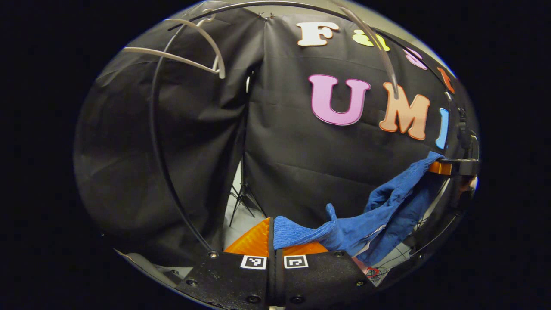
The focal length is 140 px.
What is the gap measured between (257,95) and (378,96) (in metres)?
0.65

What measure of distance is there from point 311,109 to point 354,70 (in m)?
0.34

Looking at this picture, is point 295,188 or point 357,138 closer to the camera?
point 357,138

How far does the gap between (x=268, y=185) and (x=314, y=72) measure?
83.8 centimetres

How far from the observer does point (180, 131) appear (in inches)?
15.33

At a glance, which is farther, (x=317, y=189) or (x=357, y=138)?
(x=317, y=189)

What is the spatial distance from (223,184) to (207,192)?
146mm

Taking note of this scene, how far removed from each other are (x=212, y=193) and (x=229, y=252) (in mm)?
645

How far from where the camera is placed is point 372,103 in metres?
0.49

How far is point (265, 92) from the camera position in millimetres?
695

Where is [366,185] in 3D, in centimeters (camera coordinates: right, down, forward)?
(51.4, 18.1, 64.1)

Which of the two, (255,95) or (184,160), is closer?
(184,160)

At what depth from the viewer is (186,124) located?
0.40 metres

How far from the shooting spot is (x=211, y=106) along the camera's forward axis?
47.5 cm

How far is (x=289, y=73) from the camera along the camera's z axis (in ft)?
1.99

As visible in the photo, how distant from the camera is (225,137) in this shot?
60.5 cm

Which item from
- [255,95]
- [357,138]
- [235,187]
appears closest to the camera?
[357,138]

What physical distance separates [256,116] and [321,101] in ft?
1.24

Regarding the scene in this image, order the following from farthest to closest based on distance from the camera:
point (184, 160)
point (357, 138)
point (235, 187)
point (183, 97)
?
point (235, 187)
point (357, 138)
point (184, 160)
point (183, 97)

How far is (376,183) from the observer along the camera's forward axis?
23.99 inches

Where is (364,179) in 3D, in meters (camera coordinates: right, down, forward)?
(0.491, 0.139, 0.635)

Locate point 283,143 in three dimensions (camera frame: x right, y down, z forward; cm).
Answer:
(4.2, -8.8, 75.8)

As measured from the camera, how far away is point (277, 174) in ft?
2.77
